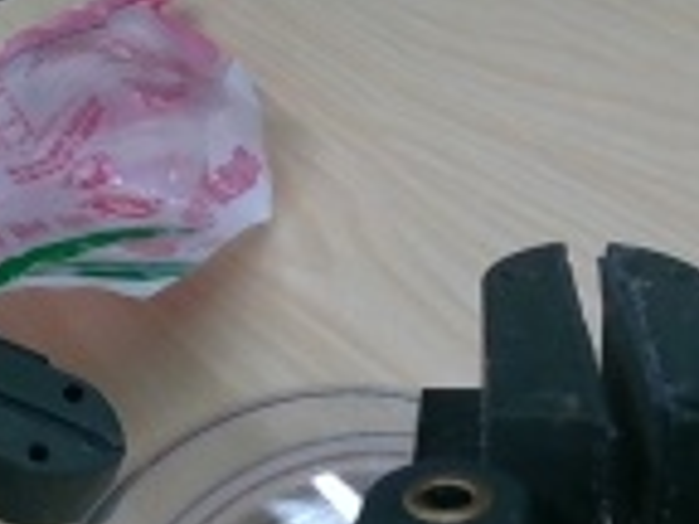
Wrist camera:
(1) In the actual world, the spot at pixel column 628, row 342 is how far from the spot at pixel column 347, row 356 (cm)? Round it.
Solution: 23
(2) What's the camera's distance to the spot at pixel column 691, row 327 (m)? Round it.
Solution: 0.09
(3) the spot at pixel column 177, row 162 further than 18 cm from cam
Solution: Yes
